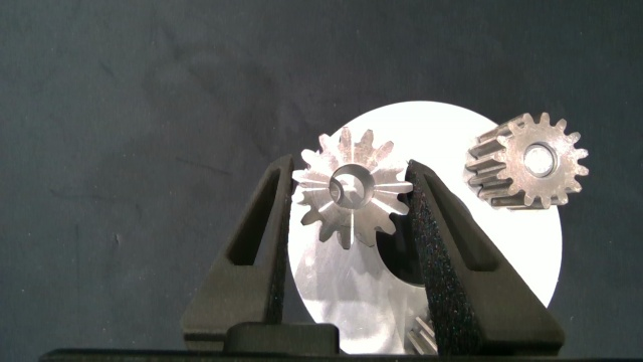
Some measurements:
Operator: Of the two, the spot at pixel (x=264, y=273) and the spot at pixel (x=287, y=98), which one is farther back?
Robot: The spot at pixel (x=287, y=98)
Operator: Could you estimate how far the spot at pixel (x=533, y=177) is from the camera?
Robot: Approximately 0.138 metres
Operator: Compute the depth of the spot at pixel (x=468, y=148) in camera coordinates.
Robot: Approximately 0.165 metres
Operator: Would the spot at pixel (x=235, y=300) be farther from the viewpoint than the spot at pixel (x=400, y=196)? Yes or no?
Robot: No
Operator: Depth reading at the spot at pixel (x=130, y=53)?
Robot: Approximately 0.175 metres
